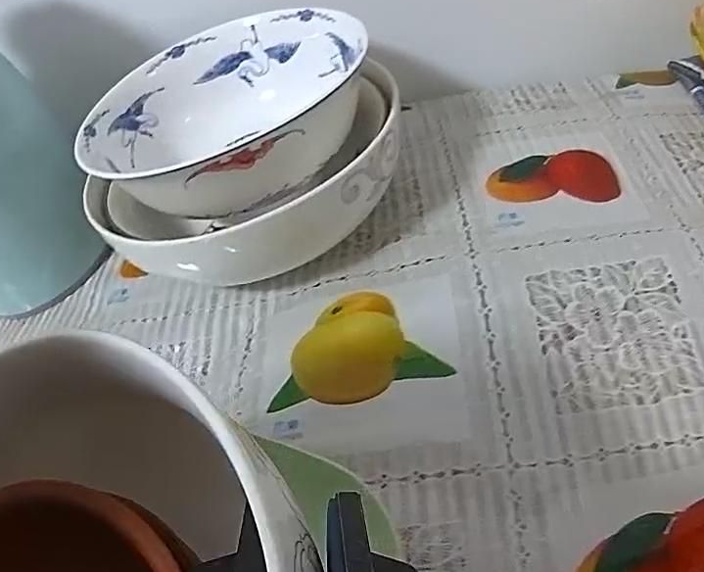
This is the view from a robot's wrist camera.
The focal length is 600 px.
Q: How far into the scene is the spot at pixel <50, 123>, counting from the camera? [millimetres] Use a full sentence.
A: From the viewpoint of this photo, the spot at pixel <50, 123> is 359 mm away.
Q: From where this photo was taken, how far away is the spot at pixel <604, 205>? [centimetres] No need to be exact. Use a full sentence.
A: Along the camera's viewing axis, the spot at pixel <604, 205> is 33 cm out.
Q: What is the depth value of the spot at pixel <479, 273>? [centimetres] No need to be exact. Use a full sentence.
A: In camera coordinates, the spot at pixel <479, 273> has a depth of 30 cm.
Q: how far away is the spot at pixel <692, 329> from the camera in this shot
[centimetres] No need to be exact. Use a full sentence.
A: From where the picture was taken, the spot at pixel <692, 329> is about 26 cm away.
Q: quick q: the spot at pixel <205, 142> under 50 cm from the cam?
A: Yes
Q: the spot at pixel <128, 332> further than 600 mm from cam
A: No
